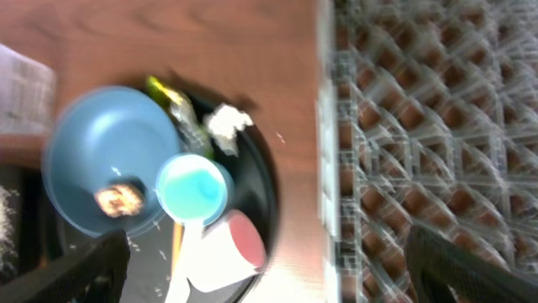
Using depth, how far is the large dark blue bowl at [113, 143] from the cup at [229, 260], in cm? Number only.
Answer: 25.7
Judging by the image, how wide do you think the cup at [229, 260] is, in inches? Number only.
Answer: 2.8
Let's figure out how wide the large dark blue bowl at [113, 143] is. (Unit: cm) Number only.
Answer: 15.3
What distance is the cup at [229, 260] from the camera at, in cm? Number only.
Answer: 31.1
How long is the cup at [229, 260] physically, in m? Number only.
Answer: 0.102
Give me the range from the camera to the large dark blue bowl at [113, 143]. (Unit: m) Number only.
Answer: 0.415
